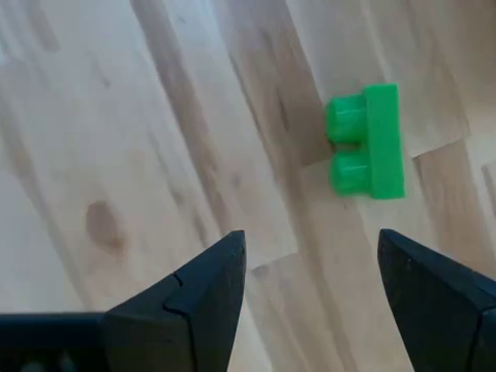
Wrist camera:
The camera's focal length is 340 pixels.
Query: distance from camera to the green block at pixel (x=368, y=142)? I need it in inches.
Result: 7.3in
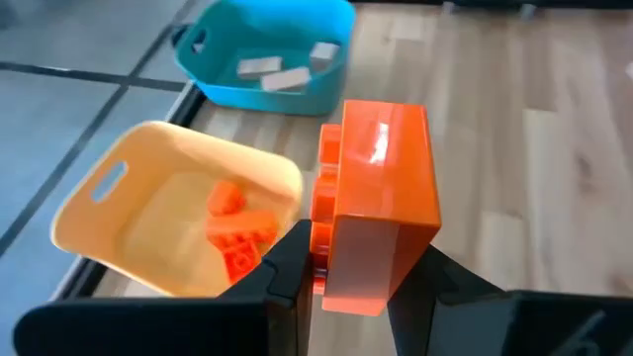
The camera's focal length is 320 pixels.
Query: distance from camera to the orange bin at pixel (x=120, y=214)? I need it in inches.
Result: 13.2in
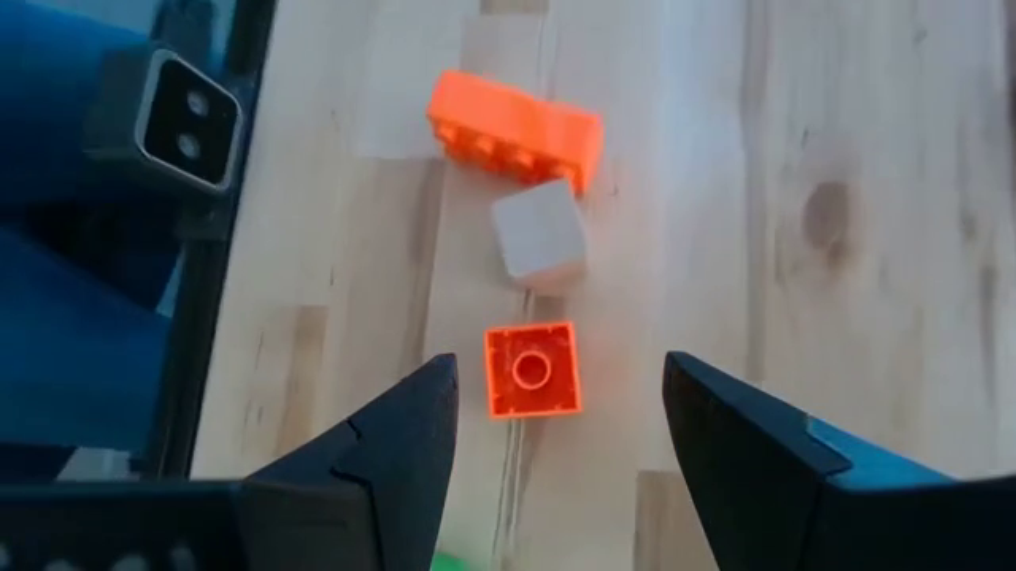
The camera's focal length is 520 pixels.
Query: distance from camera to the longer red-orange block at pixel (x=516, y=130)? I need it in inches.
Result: 7.3in
